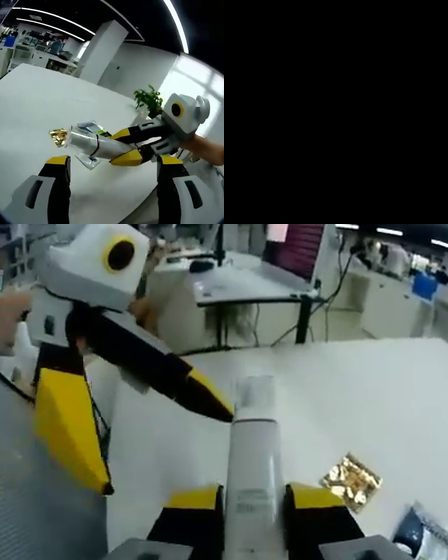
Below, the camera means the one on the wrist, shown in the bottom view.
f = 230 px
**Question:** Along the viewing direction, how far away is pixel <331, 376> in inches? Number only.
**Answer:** 16.8

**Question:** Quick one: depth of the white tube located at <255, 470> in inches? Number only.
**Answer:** 4.3

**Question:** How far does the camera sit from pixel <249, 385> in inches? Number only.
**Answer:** 6.3

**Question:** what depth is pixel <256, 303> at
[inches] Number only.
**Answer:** 17.6

